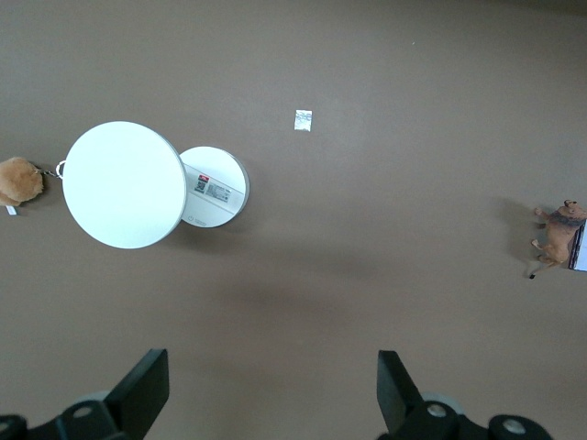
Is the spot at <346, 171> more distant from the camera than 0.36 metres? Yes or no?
Yes.
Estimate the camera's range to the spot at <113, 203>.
0.326 metres.
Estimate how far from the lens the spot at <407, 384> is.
0.120 metres.
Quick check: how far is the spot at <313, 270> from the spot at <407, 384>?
0.440 metres.
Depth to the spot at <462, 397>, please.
0.584 metres.
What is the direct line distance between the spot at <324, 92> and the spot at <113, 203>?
0.339 metres.
